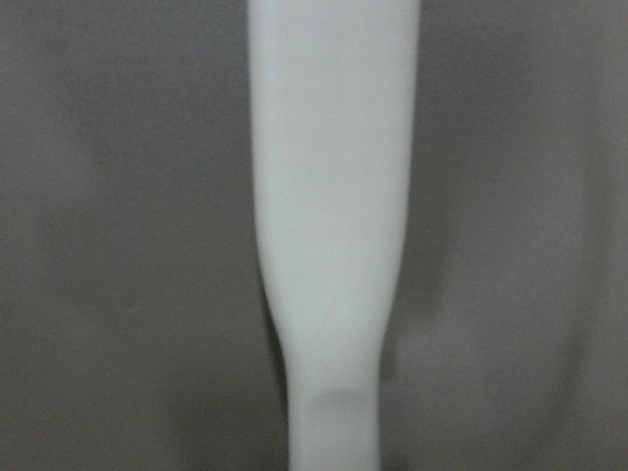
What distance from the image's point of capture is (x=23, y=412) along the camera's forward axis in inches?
7.78

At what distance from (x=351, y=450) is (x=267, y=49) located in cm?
11.3

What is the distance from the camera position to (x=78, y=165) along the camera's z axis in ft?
0.58

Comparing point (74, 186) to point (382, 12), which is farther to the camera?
point (74, 186)

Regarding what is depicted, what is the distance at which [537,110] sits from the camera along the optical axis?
0.18 metres

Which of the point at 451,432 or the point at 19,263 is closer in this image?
the point at 19,263

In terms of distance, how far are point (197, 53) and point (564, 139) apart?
13.2cm

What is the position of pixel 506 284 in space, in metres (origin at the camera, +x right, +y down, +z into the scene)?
(0.074, 0.019, 0.200)

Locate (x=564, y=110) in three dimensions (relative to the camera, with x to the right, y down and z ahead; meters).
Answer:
(0.089, -0.044, 0.184)

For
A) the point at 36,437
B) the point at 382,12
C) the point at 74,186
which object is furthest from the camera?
the point at 36,437

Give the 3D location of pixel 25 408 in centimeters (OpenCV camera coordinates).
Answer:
(-10.8, 6.5, 19.7)

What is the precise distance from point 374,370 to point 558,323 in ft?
0.32

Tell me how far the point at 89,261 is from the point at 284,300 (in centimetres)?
8.2

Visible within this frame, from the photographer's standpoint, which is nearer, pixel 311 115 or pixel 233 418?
pixel 311 115

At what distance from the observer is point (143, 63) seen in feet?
0.56

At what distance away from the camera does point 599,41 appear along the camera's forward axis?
17.9 cm

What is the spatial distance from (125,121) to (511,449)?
0.20 meters

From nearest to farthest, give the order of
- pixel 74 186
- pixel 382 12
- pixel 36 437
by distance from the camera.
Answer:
1. pixel 382 12
2. pixel 74 186
3. pixel 36 437

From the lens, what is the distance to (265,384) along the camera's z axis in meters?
0.20

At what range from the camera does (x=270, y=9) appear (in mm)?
128

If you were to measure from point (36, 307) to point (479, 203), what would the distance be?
0.539 ft

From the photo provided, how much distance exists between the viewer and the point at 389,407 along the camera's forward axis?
8.23 inches

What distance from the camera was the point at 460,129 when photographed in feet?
0.60
